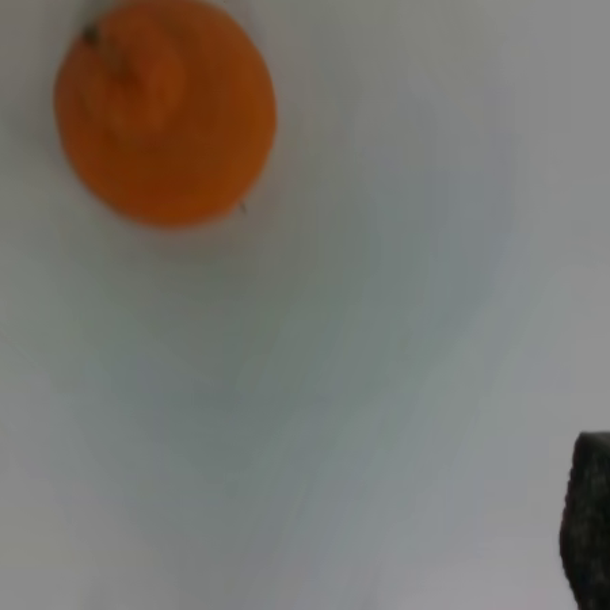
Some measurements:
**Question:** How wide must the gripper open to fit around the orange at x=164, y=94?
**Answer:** 7.9cm.

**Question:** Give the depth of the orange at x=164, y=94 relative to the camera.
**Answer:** 26.2cm.

